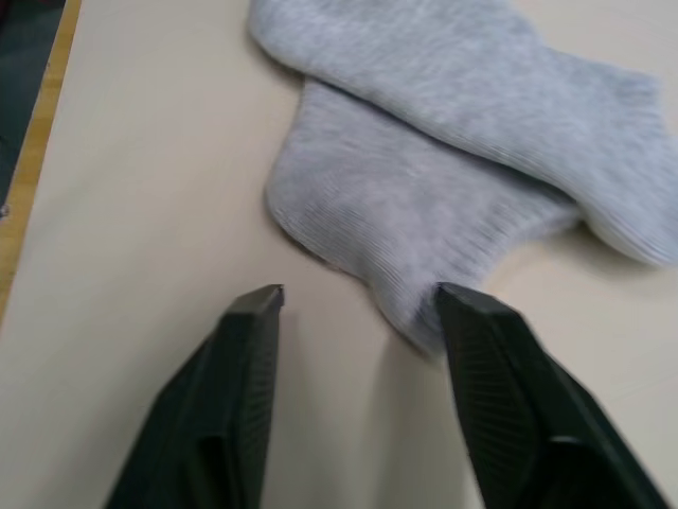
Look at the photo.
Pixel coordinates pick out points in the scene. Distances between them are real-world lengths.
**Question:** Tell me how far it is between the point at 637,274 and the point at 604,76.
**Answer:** Taking depth into account, the point at 637,274 and the point at 604,76 are 0.076 metres apart.

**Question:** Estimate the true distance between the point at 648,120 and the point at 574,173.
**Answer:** The point at 648,120 and the point at 574,173 are 0.047 metres apart.

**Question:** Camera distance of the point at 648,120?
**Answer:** Measured from the camera, the point at 648,120 is 0.134 metres away.

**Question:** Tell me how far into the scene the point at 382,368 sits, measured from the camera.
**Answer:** The camera sees the point at 382,368 at a depth of 0.104 metres.

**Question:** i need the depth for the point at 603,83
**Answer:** Along the camera's viewing axis, the point at 603,83 is 0.144 metres out.

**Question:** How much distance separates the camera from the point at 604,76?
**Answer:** The point at 604,76 sits 0.146 metres from the camera.

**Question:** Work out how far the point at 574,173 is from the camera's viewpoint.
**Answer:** From where the picture was taken, the point at 574,173 is about 0.113 metres away.

